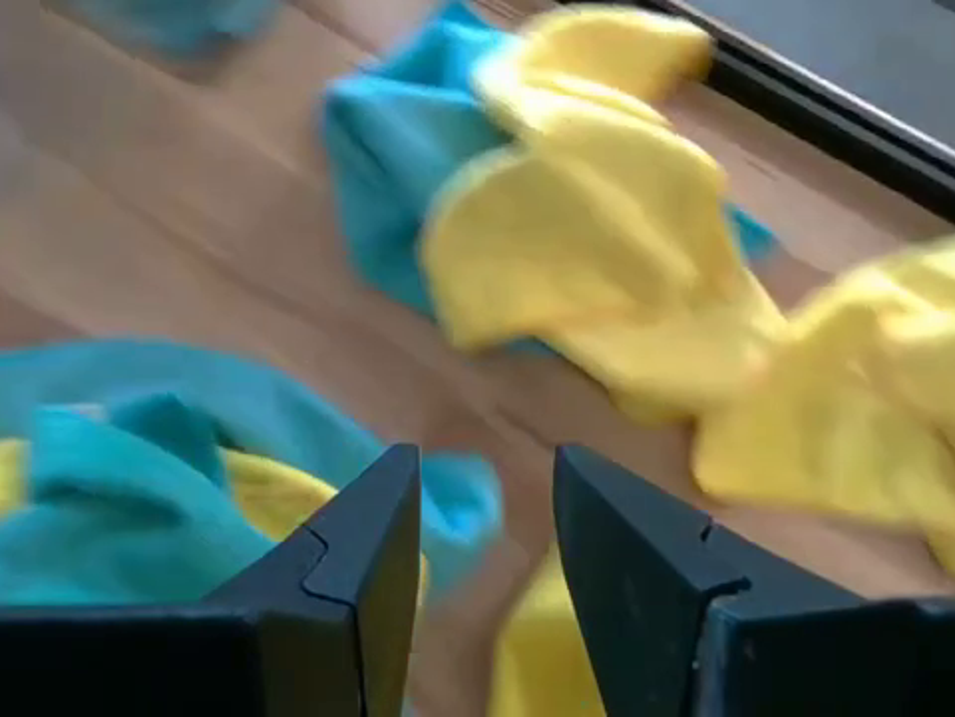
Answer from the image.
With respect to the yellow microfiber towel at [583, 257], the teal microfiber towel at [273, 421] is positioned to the left in the frame.
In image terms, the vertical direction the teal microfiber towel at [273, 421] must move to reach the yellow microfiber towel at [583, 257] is up.
